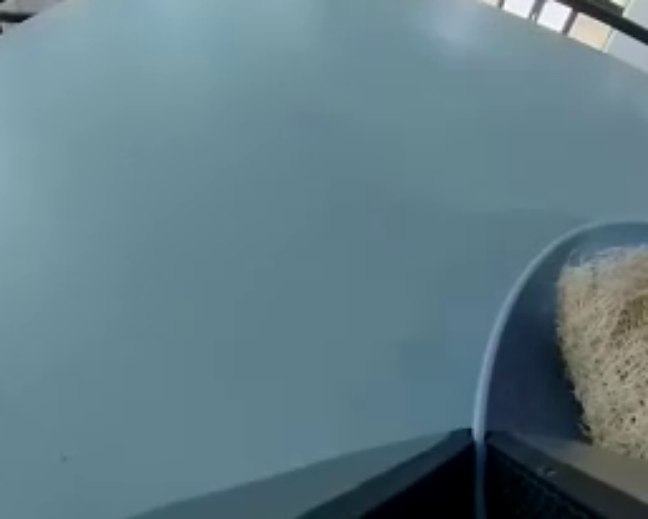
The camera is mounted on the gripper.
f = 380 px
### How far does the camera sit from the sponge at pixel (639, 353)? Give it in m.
0.089 m

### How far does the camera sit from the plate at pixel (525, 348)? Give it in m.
0.130 m

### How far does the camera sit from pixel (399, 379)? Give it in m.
0.135 m

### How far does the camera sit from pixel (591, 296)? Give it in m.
0.103 m

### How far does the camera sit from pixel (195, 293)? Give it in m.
0.156 m

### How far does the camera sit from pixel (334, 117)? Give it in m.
0.235 m

